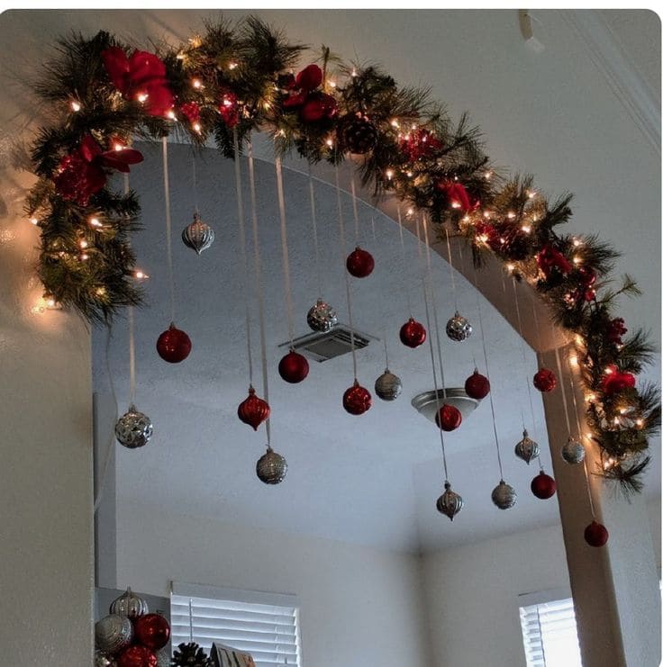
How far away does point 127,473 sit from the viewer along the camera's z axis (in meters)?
4.62

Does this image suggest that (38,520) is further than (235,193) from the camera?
No

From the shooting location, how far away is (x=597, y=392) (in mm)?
2443

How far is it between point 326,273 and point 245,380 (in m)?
1.04

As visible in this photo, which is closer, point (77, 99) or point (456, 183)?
point (77, 99)

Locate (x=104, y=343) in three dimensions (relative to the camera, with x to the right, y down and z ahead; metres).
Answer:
(-0.81, 0.04, 3.63)

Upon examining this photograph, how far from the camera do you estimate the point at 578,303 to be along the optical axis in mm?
2400

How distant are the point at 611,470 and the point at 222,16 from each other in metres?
1.46

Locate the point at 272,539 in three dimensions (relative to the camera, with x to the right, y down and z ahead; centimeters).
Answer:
(-31, 109, 539)

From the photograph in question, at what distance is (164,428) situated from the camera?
15.3 ft

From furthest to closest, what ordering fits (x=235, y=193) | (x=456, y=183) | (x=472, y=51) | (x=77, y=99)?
(x=235, y=193) > (x=472, y=51) > (x=456, y=183) > (x=77, y=99)

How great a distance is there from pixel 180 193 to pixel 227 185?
14 cm

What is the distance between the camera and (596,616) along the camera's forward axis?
93.8 inches

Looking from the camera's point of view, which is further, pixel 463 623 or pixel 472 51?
pixel 463 623

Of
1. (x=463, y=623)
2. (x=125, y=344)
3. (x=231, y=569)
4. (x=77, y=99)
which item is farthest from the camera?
(x=463, y=623)

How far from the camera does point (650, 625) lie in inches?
98.6

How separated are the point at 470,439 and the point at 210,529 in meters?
1.50

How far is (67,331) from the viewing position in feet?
4.12

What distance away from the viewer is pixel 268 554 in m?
5.34

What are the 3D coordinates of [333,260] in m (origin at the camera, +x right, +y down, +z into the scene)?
(0.01, -0.25, 3.43)

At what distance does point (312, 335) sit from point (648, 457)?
170 cm

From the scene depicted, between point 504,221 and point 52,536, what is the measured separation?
1.33 meters

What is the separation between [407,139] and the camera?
1.86 meters
